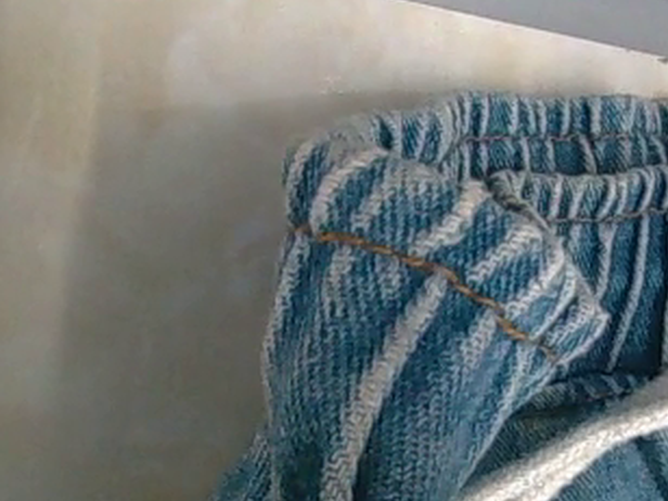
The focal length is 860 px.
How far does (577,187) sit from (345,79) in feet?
0.172

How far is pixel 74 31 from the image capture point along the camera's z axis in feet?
0.446

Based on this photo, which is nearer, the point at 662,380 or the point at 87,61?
the point at 87,61

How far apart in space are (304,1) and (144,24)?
3.0 cm

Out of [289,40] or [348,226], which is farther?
[289,40]

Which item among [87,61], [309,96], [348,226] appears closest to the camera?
[348,226]

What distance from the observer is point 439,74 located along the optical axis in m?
0.173

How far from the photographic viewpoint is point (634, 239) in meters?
0.182

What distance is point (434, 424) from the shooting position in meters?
0.085

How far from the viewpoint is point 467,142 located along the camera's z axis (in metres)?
0.167

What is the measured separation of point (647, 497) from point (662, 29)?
116mm

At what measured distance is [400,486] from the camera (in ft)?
0.274

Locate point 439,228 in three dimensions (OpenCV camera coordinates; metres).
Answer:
(0.011, -0.002, 0.089)

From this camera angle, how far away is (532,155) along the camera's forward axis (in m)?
0.175

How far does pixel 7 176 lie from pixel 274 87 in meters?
0.049

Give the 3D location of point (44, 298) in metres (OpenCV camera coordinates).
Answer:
(-0.048, 0.008, 0.140)

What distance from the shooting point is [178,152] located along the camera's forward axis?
0.485 feet

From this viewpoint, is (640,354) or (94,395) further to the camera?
(640,354)

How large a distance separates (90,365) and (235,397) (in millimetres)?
29

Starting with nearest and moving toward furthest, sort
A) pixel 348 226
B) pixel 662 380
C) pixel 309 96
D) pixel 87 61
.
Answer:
pixel 348 226 < pixel 87 61 < pixel 309 96 < pixel 662 380

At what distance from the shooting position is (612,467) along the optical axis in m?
0.179

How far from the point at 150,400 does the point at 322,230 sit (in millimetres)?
76

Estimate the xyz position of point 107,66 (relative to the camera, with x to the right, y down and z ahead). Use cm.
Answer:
(-3.7, -3.0, 13.9)
